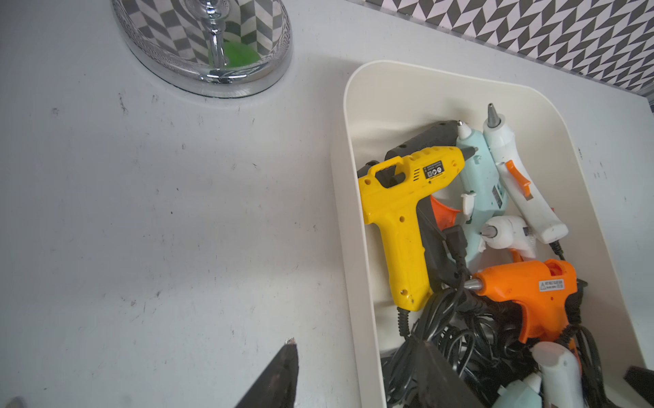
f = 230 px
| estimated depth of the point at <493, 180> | 23.9 centimetres |
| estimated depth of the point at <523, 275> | 20.9 centimetres |
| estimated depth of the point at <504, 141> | 23.3 centimetres |
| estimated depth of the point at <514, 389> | 19.3 centimetres |
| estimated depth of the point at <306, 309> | 19.7 centimetres |
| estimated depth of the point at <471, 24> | 38.7 centimetres |
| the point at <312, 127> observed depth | 24.5 centimetres |
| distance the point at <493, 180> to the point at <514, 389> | 17.9 centimetres |
